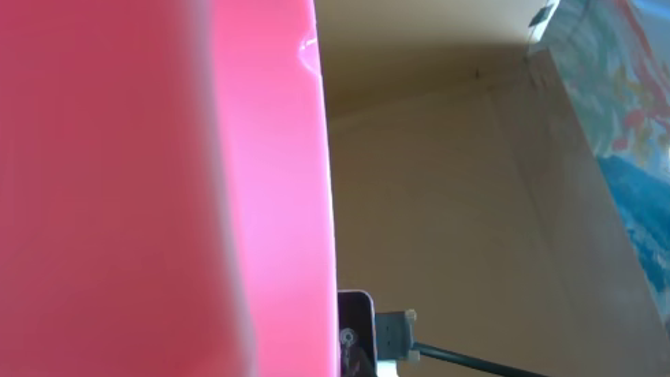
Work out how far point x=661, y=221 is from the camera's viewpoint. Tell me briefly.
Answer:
From the lens, point x=661, y=221 is about 2207 mm away.
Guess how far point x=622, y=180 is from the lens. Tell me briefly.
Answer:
The scene depth at point x=622, y=180 is 2293 mm.
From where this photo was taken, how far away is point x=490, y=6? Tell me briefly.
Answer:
The scene depth at point x=490, y=6 is 756 mm.
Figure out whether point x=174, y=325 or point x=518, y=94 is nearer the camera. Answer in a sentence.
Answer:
Weighing point x=518, y=94 against point x=174, y=325 for camera distance, the nearer is point x=174, y=325.
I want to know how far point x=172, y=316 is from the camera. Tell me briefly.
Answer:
Point x=172, y=316 lies at roughly 70 mm from the camera.
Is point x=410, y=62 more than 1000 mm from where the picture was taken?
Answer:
no
